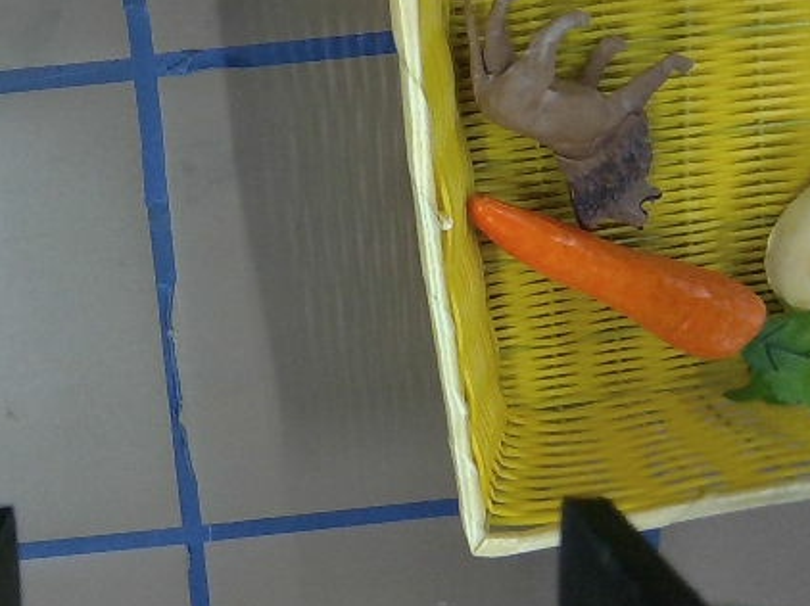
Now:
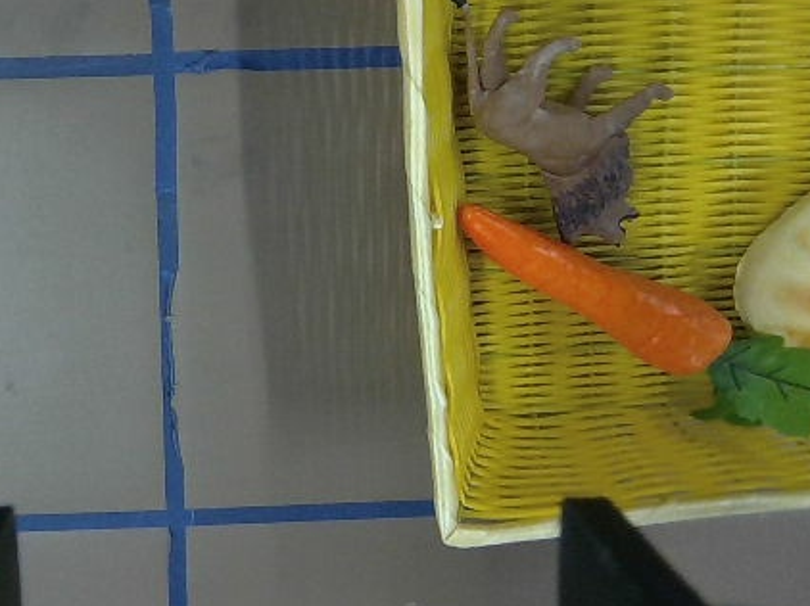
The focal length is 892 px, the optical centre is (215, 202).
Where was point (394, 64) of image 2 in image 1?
[390, 51]
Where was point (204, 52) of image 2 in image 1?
[186, 53]
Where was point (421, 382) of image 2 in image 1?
[439, 388]
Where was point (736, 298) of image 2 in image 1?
[768, 271]
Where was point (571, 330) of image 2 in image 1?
[594, 317]
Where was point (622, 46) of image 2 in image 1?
[635, 14]
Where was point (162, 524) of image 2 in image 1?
[179, 541]
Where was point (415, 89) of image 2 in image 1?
[413, 82]
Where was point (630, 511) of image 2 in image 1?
[667, 506]
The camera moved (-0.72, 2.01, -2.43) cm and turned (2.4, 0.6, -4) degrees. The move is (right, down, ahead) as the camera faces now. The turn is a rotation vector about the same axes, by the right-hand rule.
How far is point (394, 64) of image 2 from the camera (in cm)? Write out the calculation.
Match in image 1: (390, 51)
Lens distortion: small
Without the rotation = (390, 51) rotated by (-2.4, -0.6, 4) degrees = (388, 102)
Disparity in y = 102 - 64 = 38 px
Pixels from centre = 102 - 202 = -100 px
Depth = (focal length × move down - pixels from centre × move ahead) / disparity = (892 × 2.01 - (-100) × (-2.43)) / 38 = (1792.92 - 243) / 38 = 1549.92 / 38 = 40.8 cm
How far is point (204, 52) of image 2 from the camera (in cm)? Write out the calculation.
Match in image 1: (186, 53)
Lens distortion: small
Without the rotation = (186, 53) rotated by (-2.4, -0.6, 4) degrees = (186, 89)
Disparity in y = 89 - 52 = 37 px
Pixels from centre = 89 - 202 = -113 px
Depth = (focal length × move down - pixels from centre × move ahead) / disparity = (892 × 2.01 - (-113) × (-2.43)) / 37 = (1792.92 - 274.59) / 37 = 1518.33 / 37 = 41.0 cm
